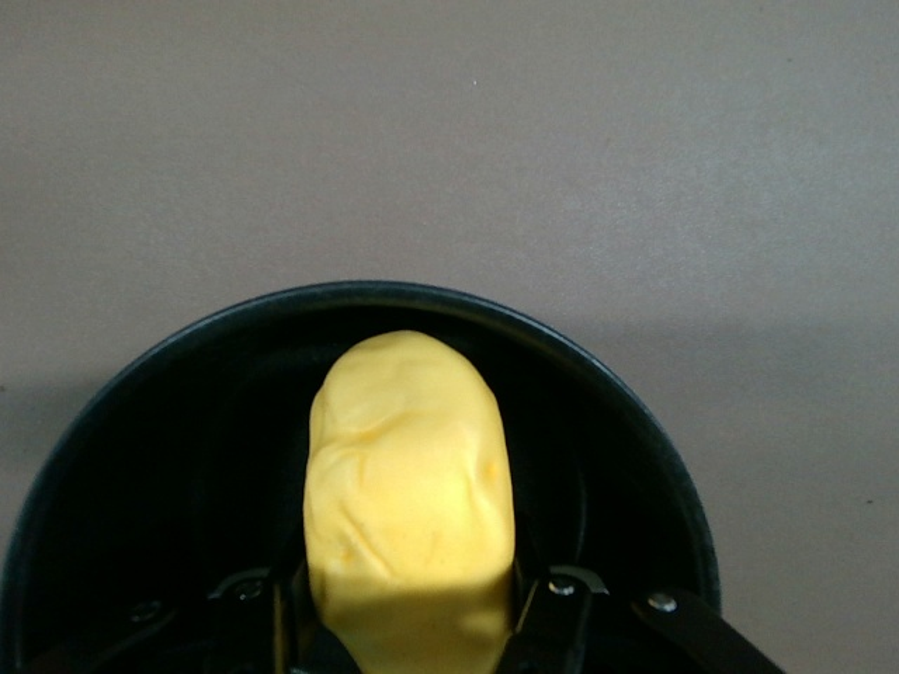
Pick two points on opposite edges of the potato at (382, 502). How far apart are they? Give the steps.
True size ≈ 4.7 cm
Endpoints: (304, 502), (513, 502)
Size in the image = 513 - 304 = 209 px
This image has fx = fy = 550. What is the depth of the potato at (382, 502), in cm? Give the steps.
Distance = focal length × true size / size in the image = 550 × 4.7 / 209 = 12.4 cm
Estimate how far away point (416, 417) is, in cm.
12.3
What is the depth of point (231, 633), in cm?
9.7
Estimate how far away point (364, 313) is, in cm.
15.1
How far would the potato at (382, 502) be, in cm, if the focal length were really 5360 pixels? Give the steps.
Distance = focal length × true size / size in the image = 5360 × 4.7 / 209 = 120.5 cm
